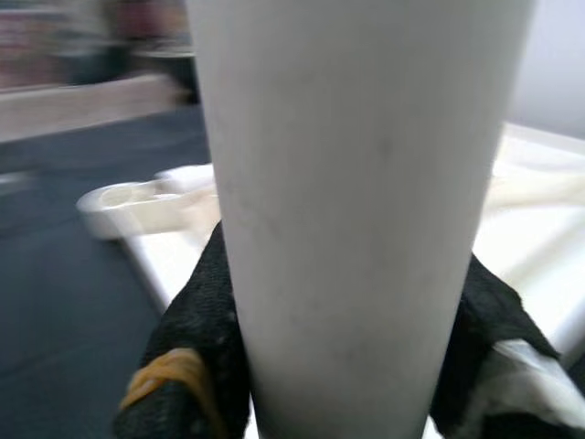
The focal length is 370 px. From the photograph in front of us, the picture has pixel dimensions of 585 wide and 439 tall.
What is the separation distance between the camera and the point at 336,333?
0.051m

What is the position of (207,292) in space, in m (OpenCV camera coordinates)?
(-0.014, 0.013, 0.062)

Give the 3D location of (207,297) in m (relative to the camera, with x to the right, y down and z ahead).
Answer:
(-0.014, 0.014, 0.061)

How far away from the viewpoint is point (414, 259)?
2.24 inches

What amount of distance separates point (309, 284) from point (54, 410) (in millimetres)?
192

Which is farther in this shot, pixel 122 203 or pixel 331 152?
pixel 122 203

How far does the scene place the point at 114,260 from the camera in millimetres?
268

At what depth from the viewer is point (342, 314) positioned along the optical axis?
0.170 feet

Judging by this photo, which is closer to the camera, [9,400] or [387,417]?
[387,417]

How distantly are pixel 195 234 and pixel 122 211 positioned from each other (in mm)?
68

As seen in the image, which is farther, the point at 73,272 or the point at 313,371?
the point at 73,272

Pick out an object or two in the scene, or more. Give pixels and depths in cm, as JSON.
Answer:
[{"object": "white leg", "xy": [356, 182], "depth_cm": 5.3}]

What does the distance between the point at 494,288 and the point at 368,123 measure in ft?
0.125

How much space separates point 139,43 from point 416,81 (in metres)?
0.968

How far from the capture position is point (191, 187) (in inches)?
12.94

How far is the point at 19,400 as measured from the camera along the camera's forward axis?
182mm

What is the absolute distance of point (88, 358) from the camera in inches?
7.89

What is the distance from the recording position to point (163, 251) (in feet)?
0.885
